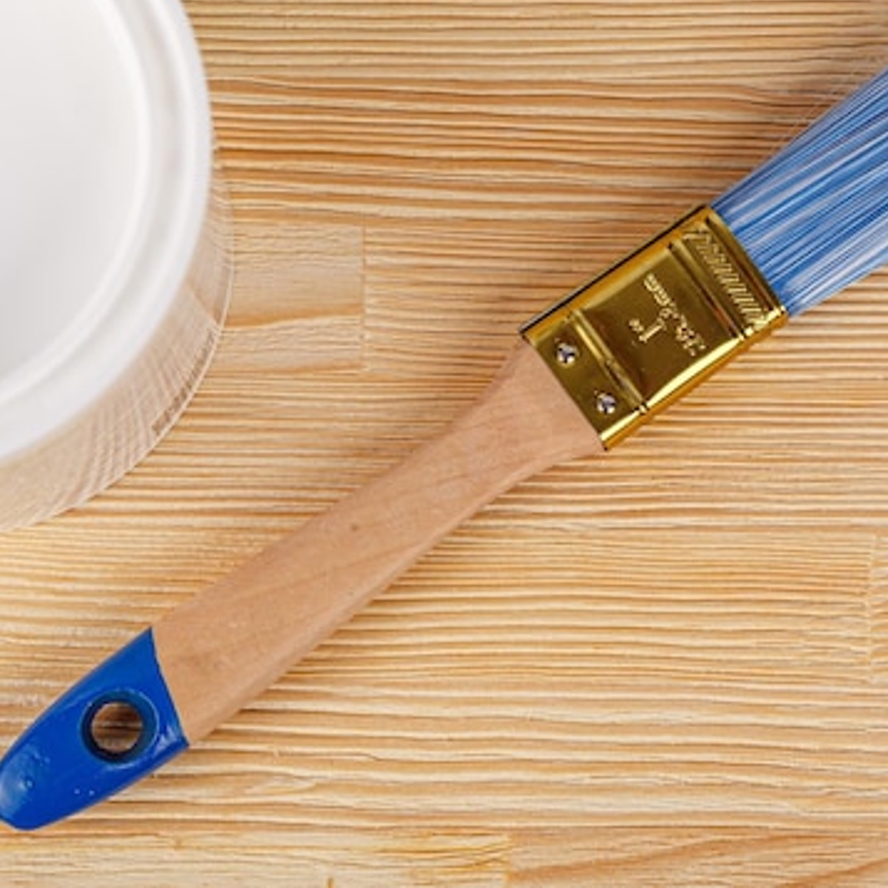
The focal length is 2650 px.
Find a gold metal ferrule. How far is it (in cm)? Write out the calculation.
Location: (655, 324)
Opposite edges: (565, 386), (752, 262)
Size in pixels = sqrt((752 - 565)**2 + (386 - 262)**2) = 224 px
Actual size ~ 4.1 cm
Depth = focal length * actual size / size in pixels = 2650 * 4.1 / 224 = 48.5 cm
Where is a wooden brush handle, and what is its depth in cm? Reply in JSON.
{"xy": [284, 600], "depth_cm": 47.4}
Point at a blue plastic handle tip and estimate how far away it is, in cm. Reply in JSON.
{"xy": [83, 747], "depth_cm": 47.3}
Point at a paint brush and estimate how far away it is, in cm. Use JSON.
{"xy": [553, 409], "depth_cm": 48.1}
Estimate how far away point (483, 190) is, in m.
0.50
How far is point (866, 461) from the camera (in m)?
0.51
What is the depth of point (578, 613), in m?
0.50
